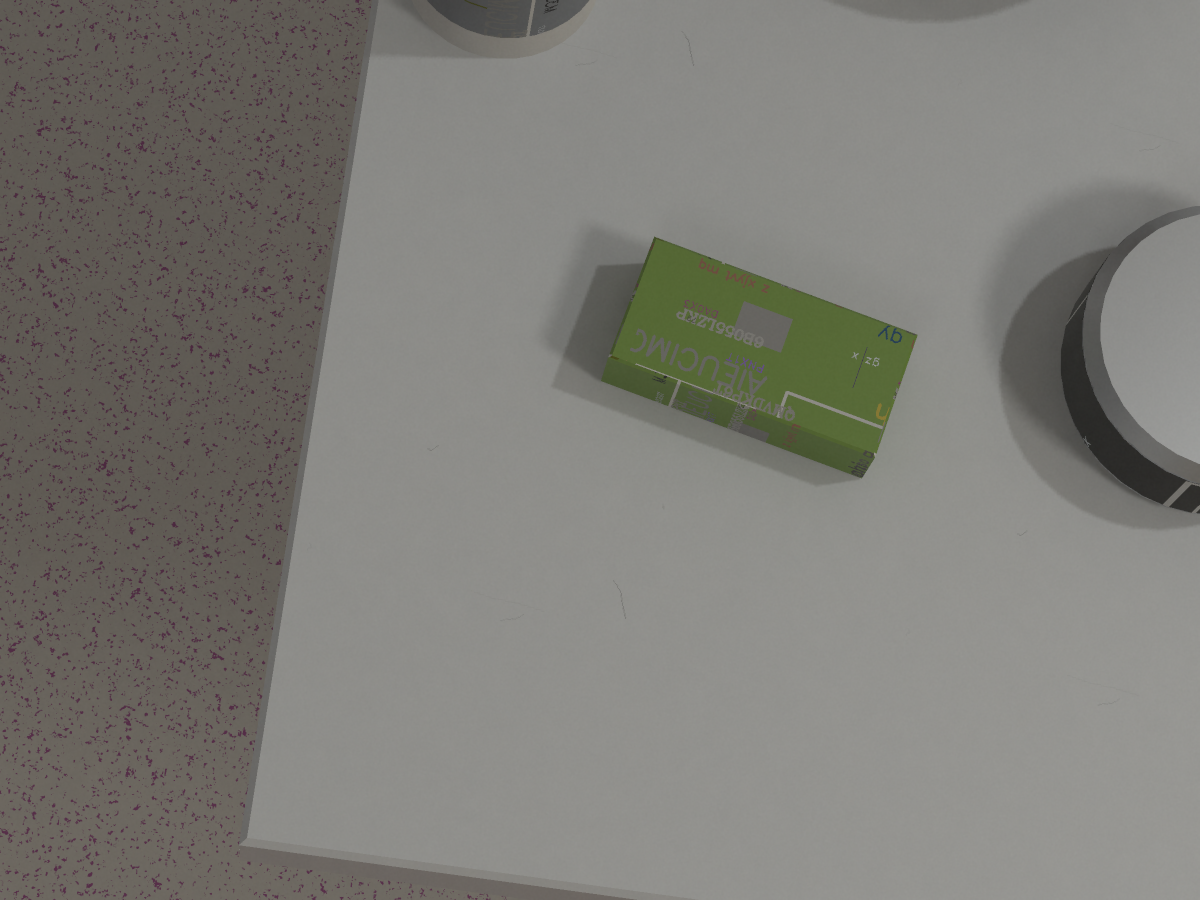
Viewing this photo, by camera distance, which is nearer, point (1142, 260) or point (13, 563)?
point (1142, 260)

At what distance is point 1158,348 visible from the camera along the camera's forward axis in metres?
0.865

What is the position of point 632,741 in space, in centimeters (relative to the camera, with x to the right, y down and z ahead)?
(0.9, 8.1, 85.4)

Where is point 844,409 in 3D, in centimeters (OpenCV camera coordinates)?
(6.9, -1.1, 86.4)

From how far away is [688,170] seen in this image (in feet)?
2.968

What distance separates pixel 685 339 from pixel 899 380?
2.42 inches

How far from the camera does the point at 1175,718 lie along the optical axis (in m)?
0.871

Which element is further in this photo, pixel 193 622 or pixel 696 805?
pixel 193 622

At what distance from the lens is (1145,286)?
0.870 meters

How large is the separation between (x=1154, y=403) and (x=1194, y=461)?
0.77 inches

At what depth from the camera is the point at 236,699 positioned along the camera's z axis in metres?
1.775

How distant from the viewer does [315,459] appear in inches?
34.21

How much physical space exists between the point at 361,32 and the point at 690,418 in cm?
106.2

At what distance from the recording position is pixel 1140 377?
86.2 centimetres

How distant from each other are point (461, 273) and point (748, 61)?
0.359 feet

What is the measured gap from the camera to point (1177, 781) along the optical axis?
2.841 ft
